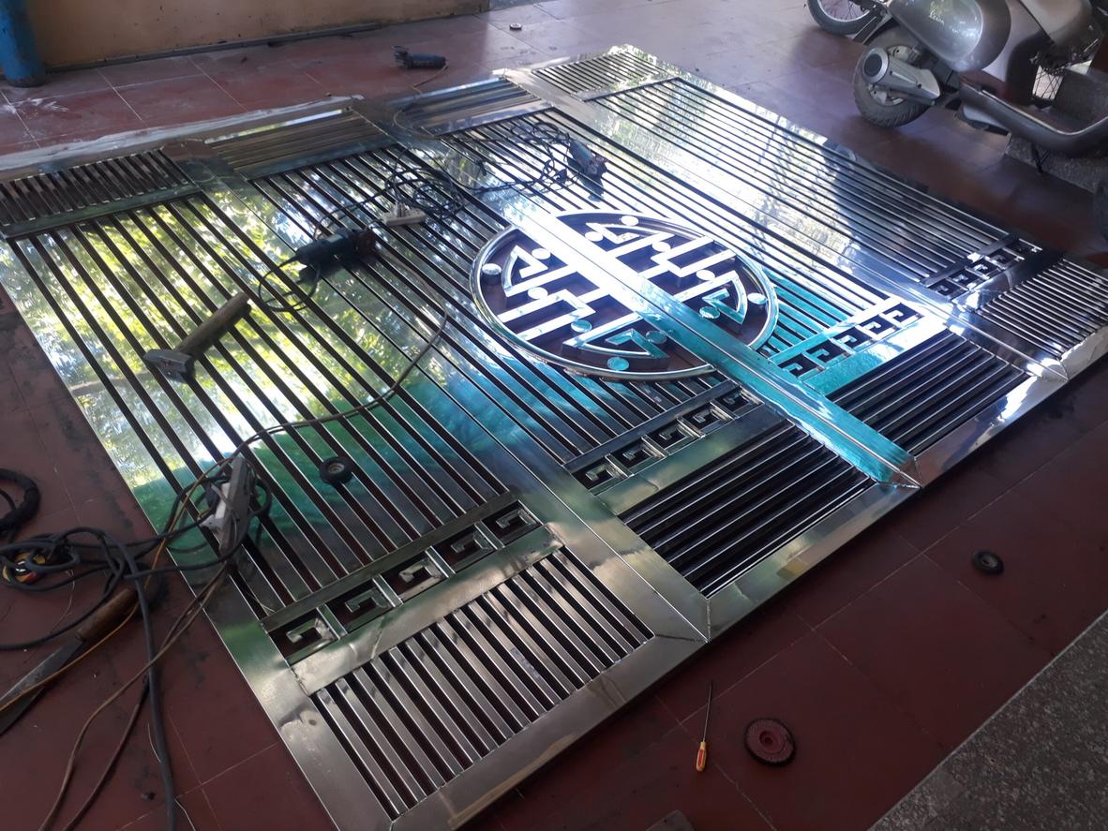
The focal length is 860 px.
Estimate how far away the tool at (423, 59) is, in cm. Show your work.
Edges: (394, 54), (446, 66)
True span parallel to the image plane ~ 26.4 cm
Apparent span = sqrt((446 - 394)**2 + (66 - 54)**2) = 53 px
Depth = focal length * true span / apparent span = 860 * 26.4 / 53 = 428.4 cm
